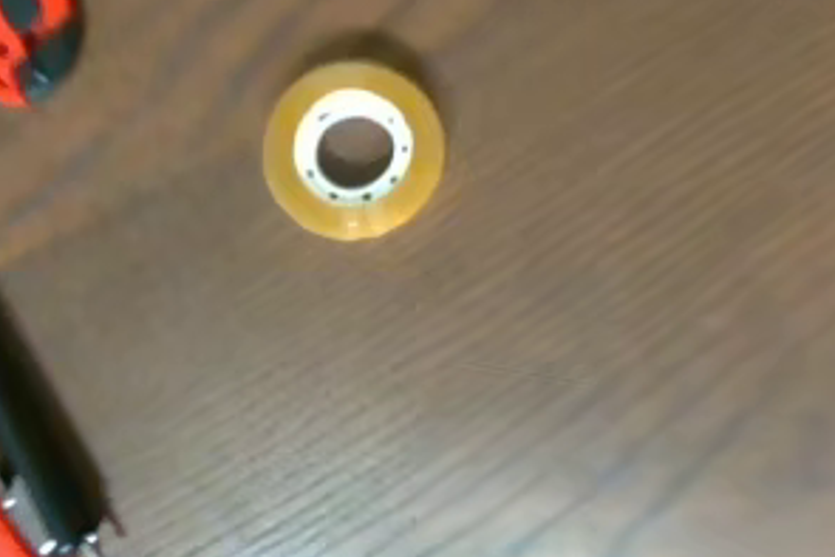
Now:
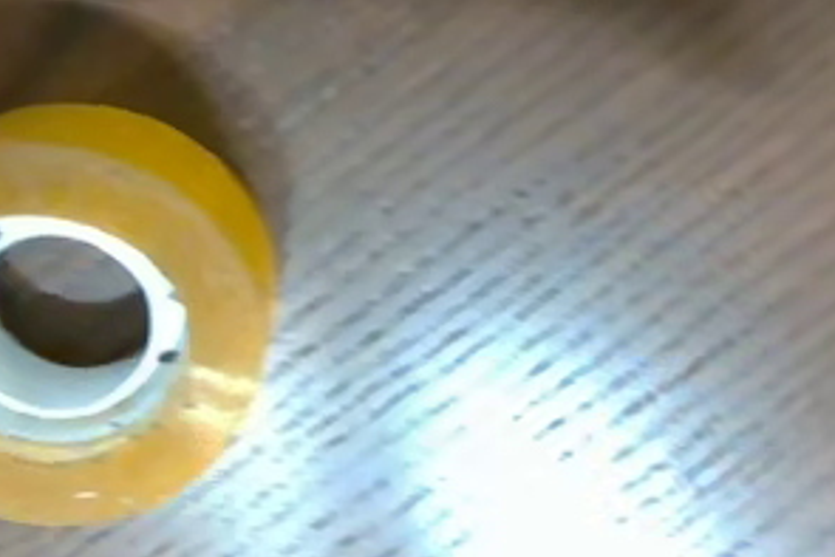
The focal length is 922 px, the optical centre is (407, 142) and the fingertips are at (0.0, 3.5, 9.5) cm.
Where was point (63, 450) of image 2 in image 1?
[345, 208]
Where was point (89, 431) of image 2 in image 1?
[356, 202]
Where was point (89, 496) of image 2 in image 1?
[354, 225]
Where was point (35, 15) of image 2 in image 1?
[361, 34]
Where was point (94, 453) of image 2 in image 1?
[359, 208]
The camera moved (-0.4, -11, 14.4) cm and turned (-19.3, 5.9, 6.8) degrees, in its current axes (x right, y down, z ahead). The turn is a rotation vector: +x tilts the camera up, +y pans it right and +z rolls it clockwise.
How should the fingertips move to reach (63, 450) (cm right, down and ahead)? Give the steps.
Same point in image 1: (345, 208)
Lens distortion: small
Without the rotation = (345, 208) rotated by (19.3, -5.9, -6.8) degrees = (234, -96)
Shift in y = -96 - 450 = -546 px
Pixels from centre = -96 - 142 = -238 px
Depth = (focal length * move down - pixels from centre * move ahead) / shift = (922 * (-11) - (-238) * 14.4) / (-546) = (-10142 - (-3427.2)) / (-546) = -6714.8 / (-546) = 12.3 cm
Right of the camera = (x - centre x) * depth / focal length = (63 - 407) * 12.3 / 922 = -4.6 cm
Down from the camera = (y - centre y) * depth / focal length = (450 - 142) * 12.3 / 922 = 4.1 cm
From the fingertips = (right, down, depth) - fingertips = (-4.6, 4.1, 12.3) - (0.0, 3.5, 9.5) = (-4.6, 0.6, 2.8) cm
Between the fingers? no
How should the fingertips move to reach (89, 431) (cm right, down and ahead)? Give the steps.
Same point in image 1: (356, 202)
Lens distortion: small
Without the rotation = (356, 202) rotated by (19.3, -5.9, -6.8) degrees = (244, -104)
Shift in y = -104 - 431 = -535 px
Pixels from centre = -104 - 142 = -246 px
Depth = (focal length * move down - pixels from centre * move ahead) / shift = (922 * (-11) - (-246) * 14.4) / (-535) = (-10142 - (-3542.4)) / (-535) = -6599.6 / (-535) = 12.3 cm
Right of the camera = (x - centre x) * depth / focal length = (89 - 407) * 12.3 / 922 = -4.2 cm
Down from the camera = (y - centre y) * depth / focal length = (431 - 142) * 12.3 / 922 = 3.9 cm
From the fingertips = (right, down, depth) - fingertips = (-4.2, 3.9, 12.3) - (0.0, 3.5, 9.5) = (-4.2, 0.4, 2.8) cm
Between the fingers? no
